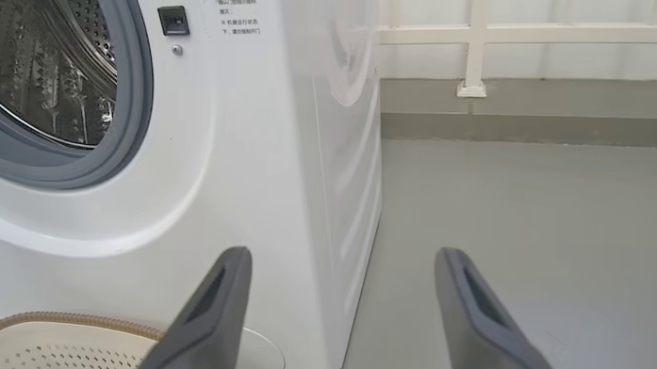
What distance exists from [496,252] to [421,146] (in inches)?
16.33

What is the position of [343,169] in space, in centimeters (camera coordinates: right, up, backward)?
(1.6, 1.7, -52.0)

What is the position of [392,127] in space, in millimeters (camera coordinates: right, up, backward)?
(158, 142, -1164)

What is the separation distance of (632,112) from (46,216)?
1.135 m

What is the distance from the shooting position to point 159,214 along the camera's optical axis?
0.462 metres

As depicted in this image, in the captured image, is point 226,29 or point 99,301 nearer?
point 226,29

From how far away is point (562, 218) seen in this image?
0.840 meters

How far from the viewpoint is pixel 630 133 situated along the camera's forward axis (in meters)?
1.036

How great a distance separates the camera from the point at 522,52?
1.237 meters

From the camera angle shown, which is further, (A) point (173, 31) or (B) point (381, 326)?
(B) point (381, 326)

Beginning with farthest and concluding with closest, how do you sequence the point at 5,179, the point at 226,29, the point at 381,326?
the point at 381,326 → the point at 5,179 → the point at 226,29

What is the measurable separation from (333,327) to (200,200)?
0.213 meters

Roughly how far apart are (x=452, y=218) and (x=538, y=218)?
152 mm

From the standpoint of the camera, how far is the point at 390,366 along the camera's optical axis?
0.603 m

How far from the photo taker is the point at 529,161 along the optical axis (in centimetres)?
102.5

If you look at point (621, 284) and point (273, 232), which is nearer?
point (273, 232)

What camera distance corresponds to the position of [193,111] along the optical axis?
1.288 feet

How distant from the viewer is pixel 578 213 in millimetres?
851

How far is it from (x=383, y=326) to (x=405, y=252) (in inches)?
6.64

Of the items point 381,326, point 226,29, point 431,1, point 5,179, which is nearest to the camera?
point 226,29

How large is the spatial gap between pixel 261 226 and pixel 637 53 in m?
1.176

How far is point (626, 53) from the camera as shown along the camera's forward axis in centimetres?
117.2

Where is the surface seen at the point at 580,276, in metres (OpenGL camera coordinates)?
(0.382, -0.139, -0.713)
